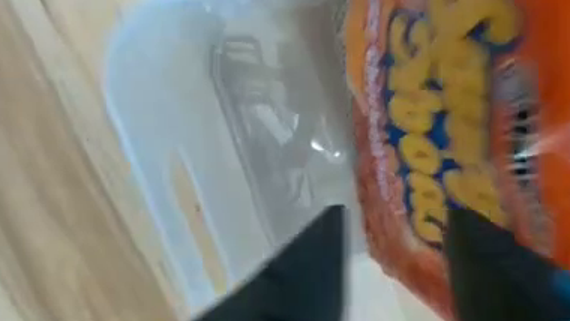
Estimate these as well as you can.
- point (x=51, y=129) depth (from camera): 21.8 cm.
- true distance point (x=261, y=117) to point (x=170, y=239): 7.1 cm.
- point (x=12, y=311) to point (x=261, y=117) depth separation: 3.4 cm.
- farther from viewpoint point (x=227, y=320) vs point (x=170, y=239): Point (x=170, y=239).
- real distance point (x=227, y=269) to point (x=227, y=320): 18.0 cm.
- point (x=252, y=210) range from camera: 22.7 cm.
